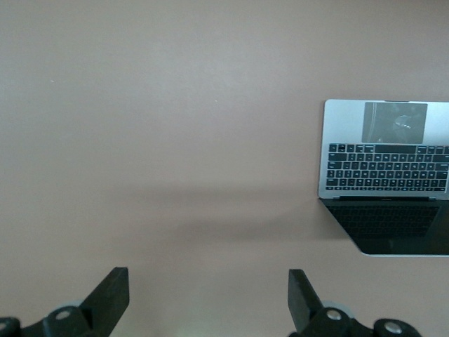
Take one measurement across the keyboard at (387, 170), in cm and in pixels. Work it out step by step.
Physical span ≈ 10.0 cm
Opposite edges: (387, 144), (387, 190)
Apparent span = 190 − 144 = 46 px
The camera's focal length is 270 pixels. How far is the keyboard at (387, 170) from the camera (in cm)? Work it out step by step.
Distance = focal length × physical span / apparent span = 270 × 10.0 / 46 = 58.7 cm
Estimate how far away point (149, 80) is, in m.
0.54
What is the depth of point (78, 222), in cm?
58.7
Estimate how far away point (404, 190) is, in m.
0.59
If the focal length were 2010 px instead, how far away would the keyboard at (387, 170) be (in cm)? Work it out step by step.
Distance = focal length × physical span / apparent span = 2010 × 10.0 / 46 = 437.0 cm
